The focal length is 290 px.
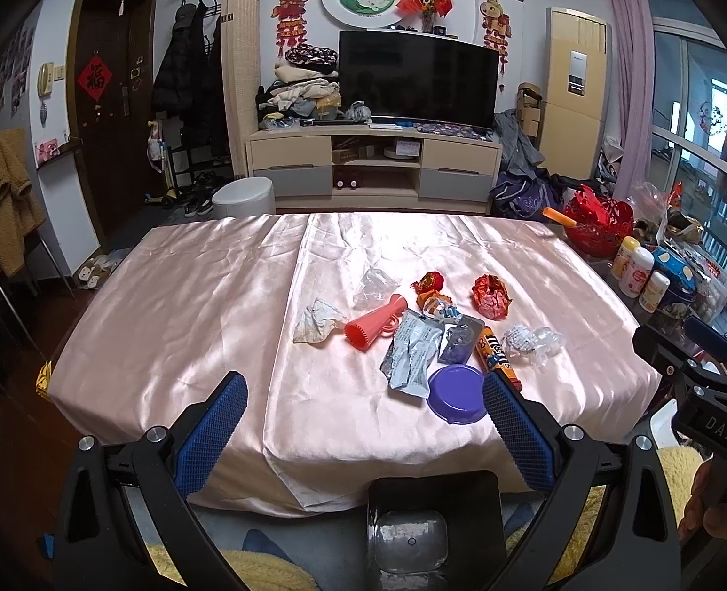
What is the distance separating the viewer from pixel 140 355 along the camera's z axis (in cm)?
30.7

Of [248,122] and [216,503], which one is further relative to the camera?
[248,122]

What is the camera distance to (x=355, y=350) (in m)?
0.341

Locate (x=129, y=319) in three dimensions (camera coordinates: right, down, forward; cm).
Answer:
(-38.0, 4.0, 35.7)

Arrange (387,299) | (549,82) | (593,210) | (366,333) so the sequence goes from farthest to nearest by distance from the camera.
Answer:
(549,82) → (593,210) → (387,299) → (366,333)

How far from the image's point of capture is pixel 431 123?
1634mm

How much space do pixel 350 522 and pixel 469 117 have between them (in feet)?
7.141

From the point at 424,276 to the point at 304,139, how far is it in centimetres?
134.8

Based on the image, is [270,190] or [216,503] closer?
[216,503]

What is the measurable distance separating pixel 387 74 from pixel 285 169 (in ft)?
3.005

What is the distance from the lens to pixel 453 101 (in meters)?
1.564

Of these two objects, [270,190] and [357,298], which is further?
[270,190]

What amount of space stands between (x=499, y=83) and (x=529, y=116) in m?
0.409

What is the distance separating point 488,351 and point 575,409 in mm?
142

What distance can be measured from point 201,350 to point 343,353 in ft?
0.602

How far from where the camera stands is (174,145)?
5.228ft

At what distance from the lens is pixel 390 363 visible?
328 millimetres

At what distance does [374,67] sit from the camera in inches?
55.98

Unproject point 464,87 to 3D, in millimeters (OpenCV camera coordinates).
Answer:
(675, -1398, 1497)

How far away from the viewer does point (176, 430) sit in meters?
0.068

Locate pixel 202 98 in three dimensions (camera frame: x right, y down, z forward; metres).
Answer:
(-1.068, -1.292, 1.365)

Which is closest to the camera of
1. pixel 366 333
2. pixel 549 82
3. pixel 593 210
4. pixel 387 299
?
pixel 366 333

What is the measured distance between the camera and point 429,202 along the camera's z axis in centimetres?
164.6
